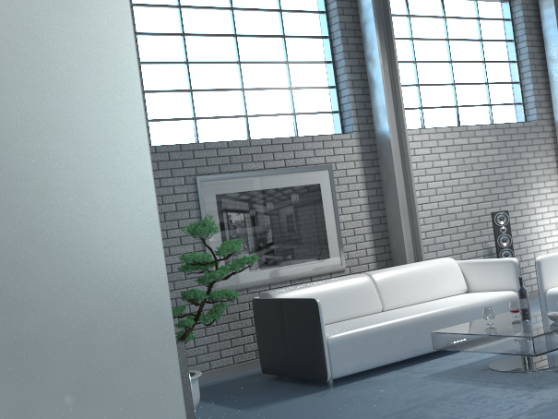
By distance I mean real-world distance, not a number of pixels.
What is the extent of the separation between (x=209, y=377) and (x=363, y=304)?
4.72ft

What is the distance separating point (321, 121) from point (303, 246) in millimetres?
1331

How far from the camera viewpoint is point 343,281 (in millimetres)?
6862

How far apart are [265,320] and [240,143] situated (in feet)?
5.58

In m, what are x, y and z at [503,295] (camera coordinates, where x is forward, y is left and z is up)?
(7.01, -1.91, -0.74)

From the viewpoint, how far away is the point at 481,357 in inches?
248

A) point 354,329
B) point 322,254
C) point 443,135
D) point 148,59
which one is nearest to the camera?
point 354,329

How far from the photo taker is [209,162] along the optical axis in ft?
23.2

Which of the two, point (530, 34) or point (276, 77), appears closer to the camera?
point (276, 77)

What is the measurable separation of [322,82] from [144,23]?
194cm

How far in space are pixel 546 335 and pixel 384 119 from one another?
3.20 meters

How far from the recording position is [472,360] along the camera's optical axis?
6247 millimetres

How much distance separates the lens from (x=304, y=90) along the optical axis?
798 centimetres

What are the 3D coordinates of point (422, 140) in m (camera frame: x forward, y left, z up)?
(8.55, -1.49, 0.71)

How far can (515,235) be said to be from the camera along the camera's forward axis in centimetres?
924

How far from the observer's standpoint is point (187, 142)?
283 inches

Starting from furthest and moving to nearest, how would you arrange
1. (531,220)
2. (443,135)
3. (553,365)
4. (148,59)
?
(531,220), (443,135), (148,59), (553,365)

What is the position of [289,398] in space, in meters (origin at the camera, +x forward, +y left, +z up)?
(5.74, -0.07, -1.33)

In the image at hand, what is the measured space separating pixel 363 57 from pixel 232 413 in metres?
4.13

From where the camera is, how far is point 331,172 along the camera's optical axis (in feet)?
25.6

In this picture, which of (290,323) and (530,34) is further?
(530,34)

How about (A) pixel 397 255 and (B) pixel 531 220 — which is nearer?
(A) pixel 397 255

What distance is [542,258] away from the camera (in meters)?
6.95
